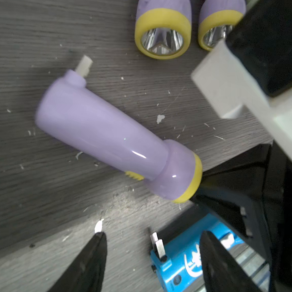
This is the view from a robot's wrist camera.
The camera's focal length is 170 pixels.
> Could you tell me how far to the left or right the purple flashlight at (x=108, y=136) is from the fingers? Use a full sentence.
The side offset from the fingertips to the purple flashlight at (x=108, y=136) works out to 2.6 cm left.
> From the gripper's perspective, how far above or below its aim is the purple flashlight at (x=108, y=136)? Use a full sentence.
Seen from the wrist camera, the purple flashlight at (x=108, y=136) sits off the gripper axis vertically, at 4.5 cm up.
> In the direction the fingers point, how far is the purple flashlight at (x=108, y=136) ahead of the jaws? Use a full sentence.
Moving straight along its axis, the tool tip reaches the level of the purple flashlight at (x=108, y=136) after 3.5 cm.
